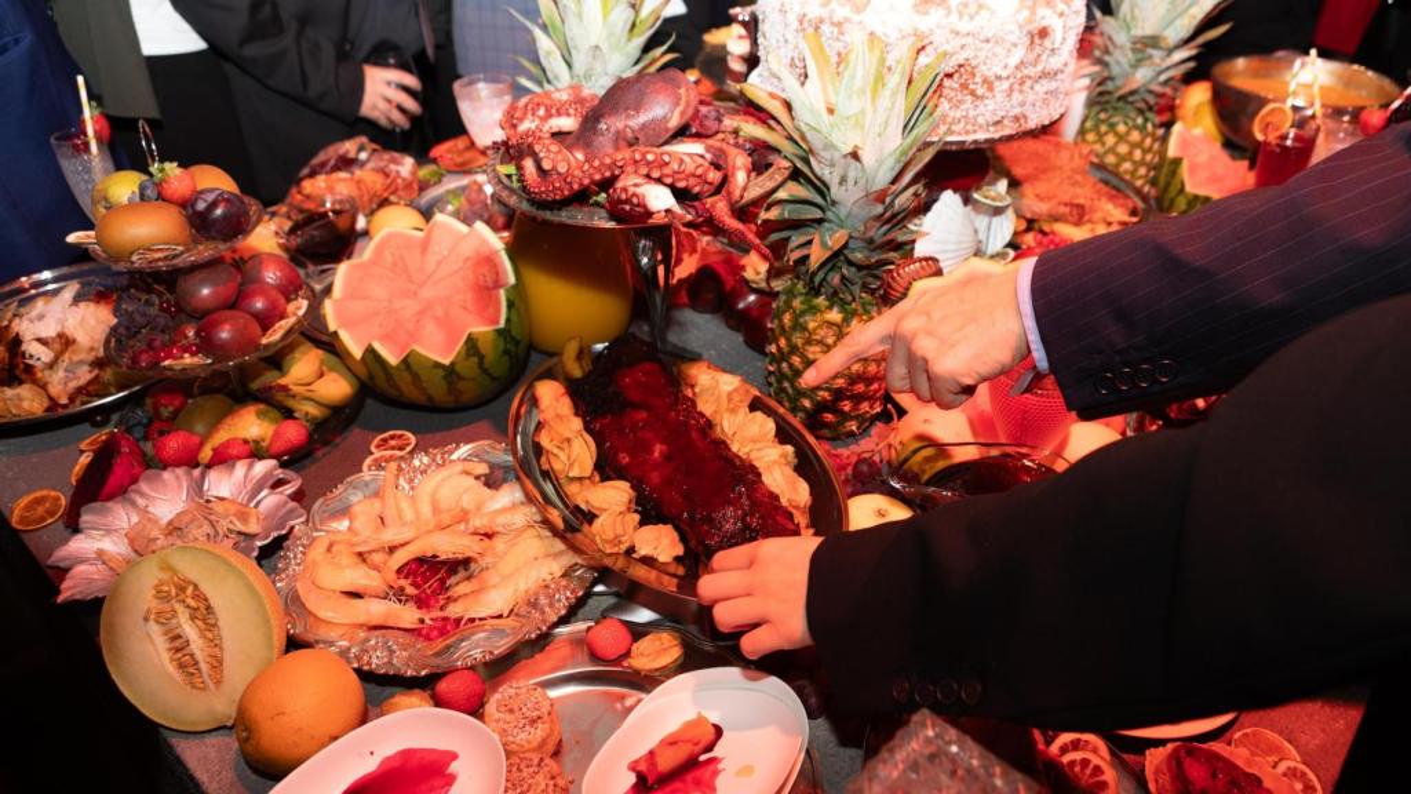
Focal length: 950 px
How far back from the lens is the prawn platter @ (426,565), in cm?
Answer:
I'd say 74.9 centimetres.
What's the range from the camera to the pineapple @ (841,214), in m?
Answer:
That's 0.842 metres.
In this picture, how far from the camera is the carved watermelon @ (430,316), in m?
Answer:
Estimated at 0.923 metres.
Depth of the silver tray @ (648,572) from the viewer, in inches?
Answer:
It's roughly 26.6 inches from the lens.
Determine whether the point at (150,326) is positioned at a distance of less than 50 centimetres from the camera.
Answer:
No
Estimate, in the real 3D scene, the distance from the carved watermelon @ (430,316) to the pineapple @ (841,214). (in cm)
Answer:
About 40.3 centimetres.
